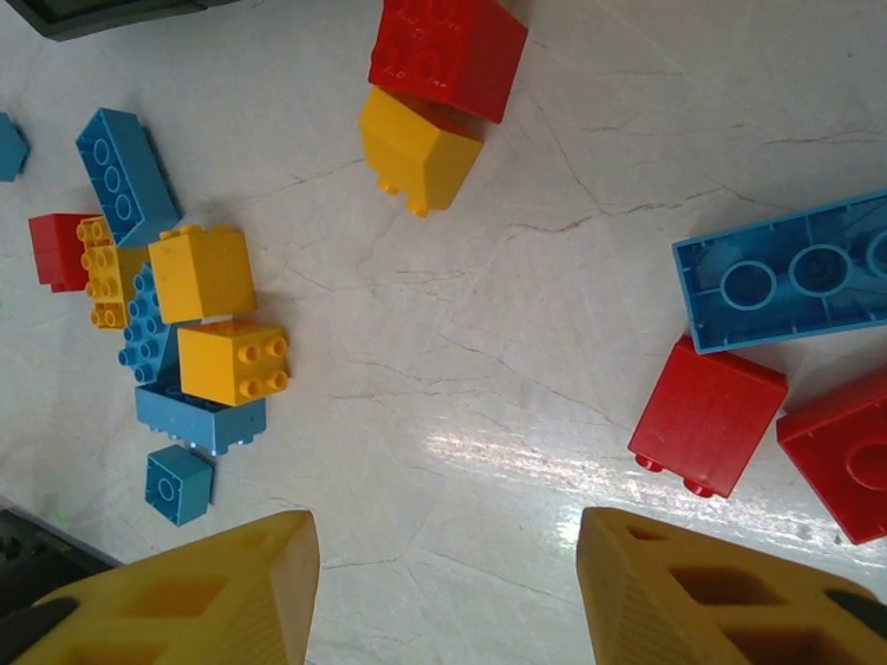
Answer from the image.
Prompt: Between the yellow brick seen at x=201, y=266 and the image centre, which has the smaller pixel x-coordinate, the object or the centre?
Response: the object

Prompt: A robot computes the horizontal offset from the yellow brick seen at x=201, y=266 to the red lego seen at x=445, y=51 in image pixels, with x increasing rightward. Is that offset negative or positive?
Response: positive

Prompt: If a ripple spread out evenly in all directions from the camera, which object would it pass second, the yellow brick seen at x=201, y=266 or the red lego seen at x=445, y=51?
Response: the yellow brick

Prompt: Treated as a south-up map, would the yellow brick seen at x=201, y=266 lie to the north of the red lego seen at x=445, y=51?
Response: yes

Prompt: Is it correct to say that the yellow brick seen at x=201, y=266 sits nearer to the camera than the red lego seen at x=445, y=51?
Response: no

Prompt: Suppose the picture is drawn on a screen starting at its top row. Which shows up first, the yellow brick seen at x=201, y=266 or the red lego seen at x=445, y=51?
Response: the red lego

